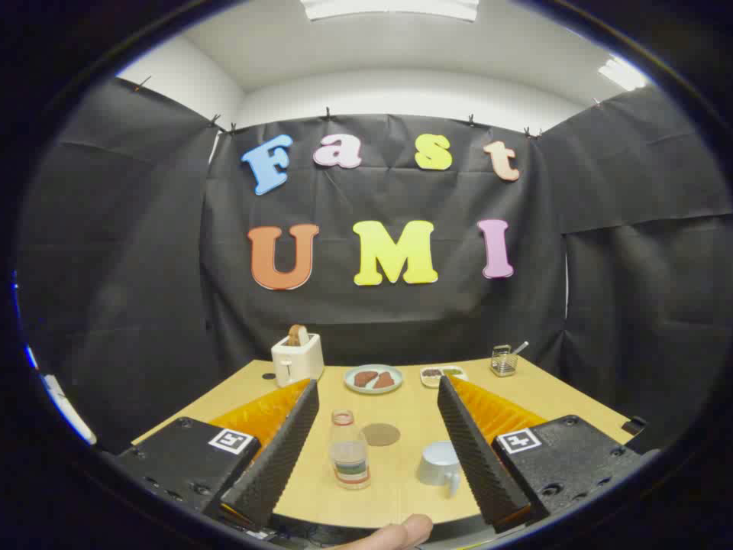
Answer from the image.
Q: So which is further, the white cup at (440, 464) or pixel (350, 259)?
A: pixel (350, 259)
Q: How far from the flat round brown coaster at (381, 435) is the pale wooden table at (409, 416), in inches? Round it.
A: 4 inches
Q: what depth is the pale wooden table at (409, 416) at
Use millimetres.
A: 519 millimetres
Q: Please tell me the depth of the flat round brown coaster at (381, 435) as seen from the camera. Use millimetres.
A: 444 millimetres
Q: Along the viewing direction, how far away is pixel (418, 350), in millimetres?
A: 958 millimetres
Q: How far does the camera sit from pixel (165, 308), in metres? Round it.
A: 0.74 metres
